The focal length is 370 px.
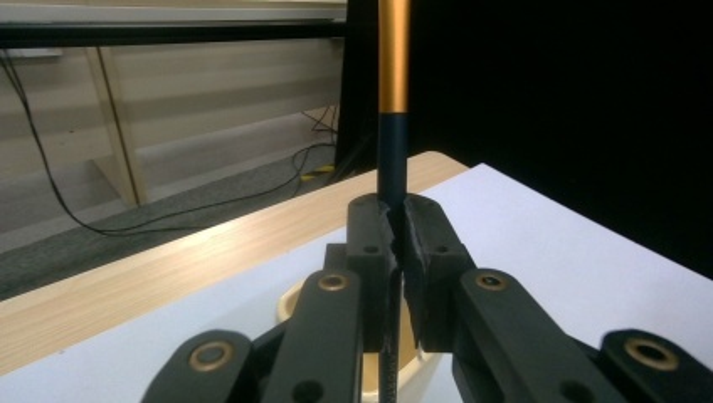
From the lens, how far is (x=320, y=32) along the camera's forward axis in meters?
1.111

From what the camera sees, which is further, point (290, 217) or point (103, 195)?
point (103, 195)

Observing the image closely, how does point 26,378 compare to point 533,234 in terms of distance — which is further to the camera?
point 533,234

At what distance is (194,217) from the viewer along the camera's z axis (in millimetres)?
1401

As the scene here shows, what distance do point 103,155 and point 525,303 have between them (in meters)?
1.441

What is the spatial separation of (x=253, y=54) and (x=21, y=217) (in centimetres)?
96.7

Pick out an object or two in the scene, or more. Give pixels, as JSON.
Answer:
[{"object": "brush", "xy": [392, 101]}, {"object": "cup", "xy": [290, 303]}]

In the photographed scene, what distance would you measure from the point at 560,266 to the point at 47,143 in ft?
4.413

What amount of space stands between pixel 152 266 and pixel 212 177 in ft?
4.356

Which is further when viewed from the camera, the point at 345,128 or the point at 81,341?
the point at 345,128

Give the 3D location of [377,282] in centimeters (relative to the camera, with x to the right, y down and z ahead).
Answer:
(0.4, 1.7, 7.6)

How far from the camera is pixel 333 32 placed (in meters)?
1.148

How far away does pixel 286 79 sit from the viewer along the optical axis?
1583 millimetres

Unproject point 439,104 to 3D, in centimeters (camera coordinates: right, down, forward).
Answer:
(27.9, -32.8, 123.5)

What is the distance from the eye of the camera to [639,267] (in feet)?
1.493

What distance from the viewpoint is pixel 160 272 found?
37.0 cm

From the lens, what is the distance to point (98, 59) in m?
1.060

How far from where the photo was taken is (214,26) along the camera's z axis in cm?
88.5
